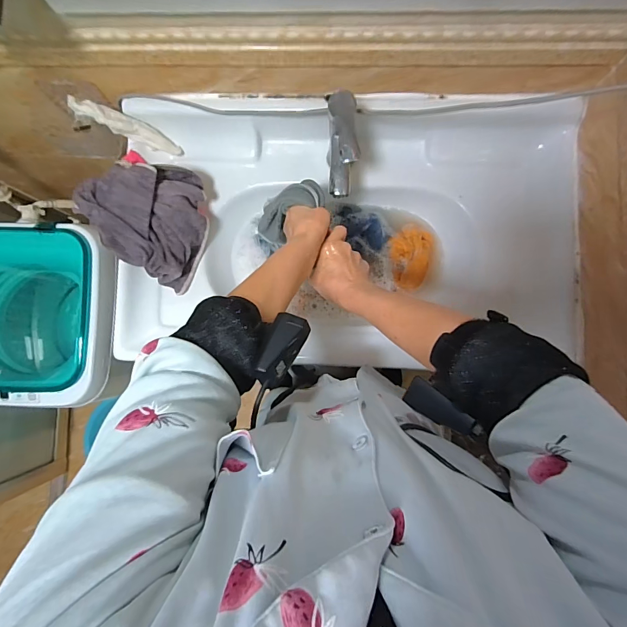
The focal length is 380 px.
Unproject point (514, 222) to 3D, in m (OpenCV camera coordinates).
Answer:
(0.378, -0.172, 0.706)

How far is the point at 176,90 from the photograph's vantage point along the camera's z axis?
26.13 inches

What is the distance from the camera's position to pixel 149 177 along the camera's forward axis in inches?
24.03

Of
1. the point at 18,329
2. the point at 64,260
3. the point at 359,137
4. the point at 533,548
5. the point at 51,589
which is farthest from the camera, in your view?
the point at 64,260

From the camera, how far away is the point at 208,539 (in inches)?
8.18

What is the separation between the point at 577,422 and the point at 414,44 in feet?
1.802

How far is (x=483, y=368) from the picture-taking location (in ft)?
0.980

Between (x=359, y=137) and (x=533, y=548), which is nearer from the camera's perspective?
(x=533, y=548)

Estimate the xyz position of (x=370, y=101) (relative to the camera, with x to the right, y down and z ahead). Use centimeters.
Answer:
(9.8, -36.8, 65.2)

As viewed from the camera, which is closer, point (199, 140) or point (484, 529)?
point (484, 529)

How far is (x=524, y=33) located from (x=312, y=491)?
0.648 meters

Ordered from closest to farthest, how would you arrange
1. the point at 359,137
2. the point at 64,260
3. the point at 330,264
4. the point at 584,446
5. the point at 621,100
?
the point at 584,446 < the point at 330,264 < the point at 621,100 < the point at 359,137 < the point at 64,260

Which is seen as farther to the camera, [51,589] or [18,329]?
[18,329]

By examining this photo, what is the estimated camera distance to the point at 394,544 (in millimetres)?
217

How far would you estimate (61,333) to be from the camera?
1103 mm

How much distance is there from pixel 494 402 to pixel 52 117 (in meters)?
0.881

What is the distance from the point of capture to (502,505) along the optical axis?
23.4 cm

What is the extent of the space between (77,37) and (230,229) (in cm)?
37.0

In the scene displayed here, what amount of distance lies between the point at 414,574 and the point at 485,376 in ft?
0.516

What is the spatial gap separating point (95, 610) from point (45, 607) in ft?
0.067

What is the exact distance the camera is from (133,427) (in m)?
0.250

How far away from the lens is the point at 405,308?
396mm

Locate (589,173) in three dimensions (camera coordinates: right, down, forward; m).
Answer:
(0.462, -0.235, 0.630)
